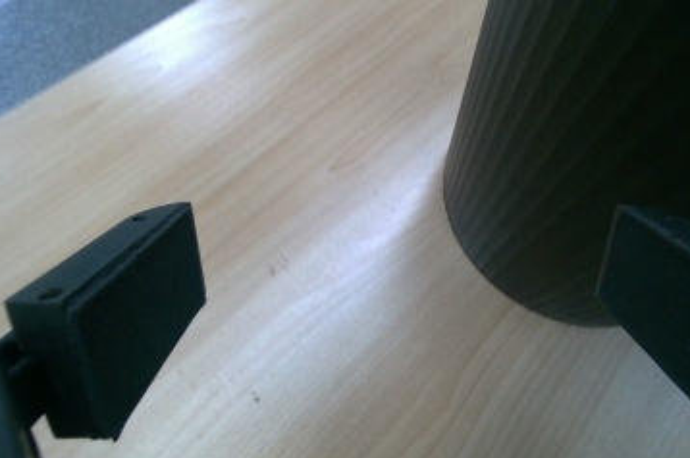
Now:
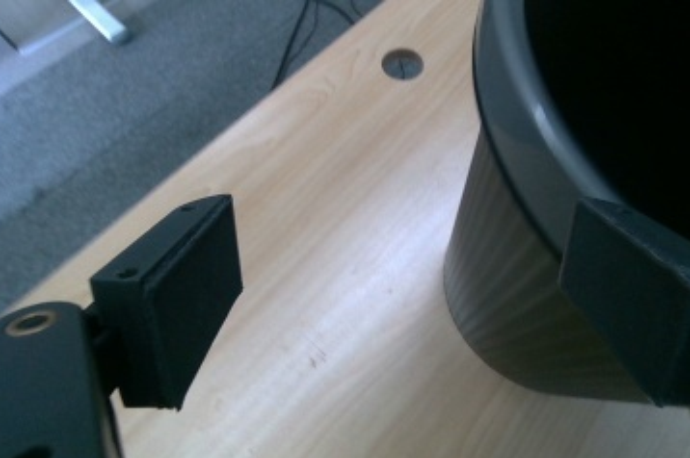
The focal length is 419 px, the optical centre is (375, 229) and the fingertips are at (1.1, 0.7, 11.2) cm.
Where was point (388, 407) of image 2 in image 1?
[364, 329]
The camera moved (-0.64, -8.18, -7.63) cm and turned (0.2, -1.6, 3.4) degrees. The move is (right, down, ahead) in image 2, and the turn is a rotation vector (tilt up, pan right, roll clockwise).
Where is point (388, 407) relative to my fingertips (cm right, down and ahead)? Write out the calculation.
Match in image 1: (364, 329)
Lens distortion: small
Corrected for the turn = (364, 329) rotated by (-0.2, 1.6, -3.4) degrees = (382, 331)
Parallax in y = 331 - 407 = -76 px
Pixels from centre = 331 - 229 = 102 px
Depth = (focal length · move down - pixels from centre · move ahead) / parallax = (419 · (-8.18) - 102 · (-7.63)) / (-76) = (-3427.42 - (-778.26)) / (-76) = -2649.16 / (-76) = 34.9 cm
Right of the camera = (x - centre x) · depth / focal length = (388 - 375) · 34.9 / 419 = 1.1 cm
Down from the camera = (y - centre y) · depth / focal length = (407 - 229) · 34.9 / 419 = 14.8 cm
From the fingertips = (right, down, depth) - fingertips = (1.1, 14.8, 34.9) - (1.1, 0.7, 11.2) = (0.0, 14.1, 23.7) cm
Between the fingers? no
